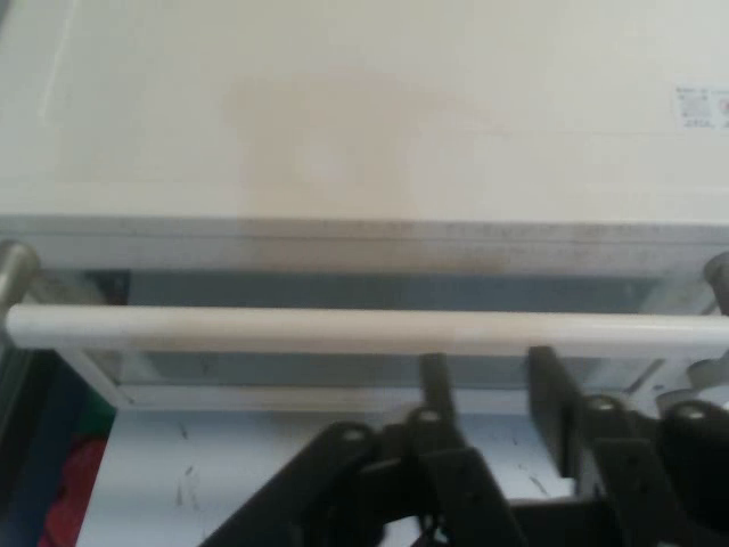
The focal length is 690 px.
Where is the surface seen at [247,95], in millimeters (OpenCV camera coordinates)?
(-62, -94, 367)

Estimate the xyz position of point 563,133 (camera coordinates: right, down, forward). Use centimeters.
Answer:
(10.2, -7.2, 35.7)

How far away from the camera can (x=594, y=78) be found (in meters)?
0.374

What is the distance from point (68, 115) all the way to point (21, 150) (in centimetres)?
3.0

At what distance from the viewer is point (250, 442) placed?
0.590m

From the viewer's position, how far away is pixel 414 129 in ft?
1.174

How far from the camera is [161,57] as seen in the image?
0.378 meters

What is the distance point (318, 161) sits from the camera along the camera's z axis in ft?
1.141

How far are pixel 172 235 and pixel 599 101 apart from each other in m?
0.232

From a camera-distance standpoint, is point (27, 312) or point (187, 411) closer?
point (27, 312)

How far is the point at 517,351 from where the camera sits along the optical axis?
0.331m

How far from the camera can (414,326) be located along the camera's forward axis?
12.85 inches

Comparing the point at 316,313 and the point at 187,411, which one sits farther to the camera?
the point at 187,411

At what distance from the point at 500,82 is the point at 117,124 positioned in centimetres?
20.2

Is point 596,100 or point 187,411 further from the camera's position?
point 187,411

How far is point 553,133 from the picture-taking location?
35.7cm

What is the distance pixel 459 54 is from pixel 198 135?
149mm

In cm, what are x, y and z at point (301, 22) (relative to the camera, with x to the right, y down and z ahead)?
(-3.6, -14.2, 39.2)

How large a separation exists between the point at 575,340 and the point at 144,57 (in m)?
0.270

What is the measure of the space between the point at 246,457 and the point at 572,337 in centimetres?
34.8

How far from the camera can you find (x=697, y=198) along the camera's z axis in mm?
337
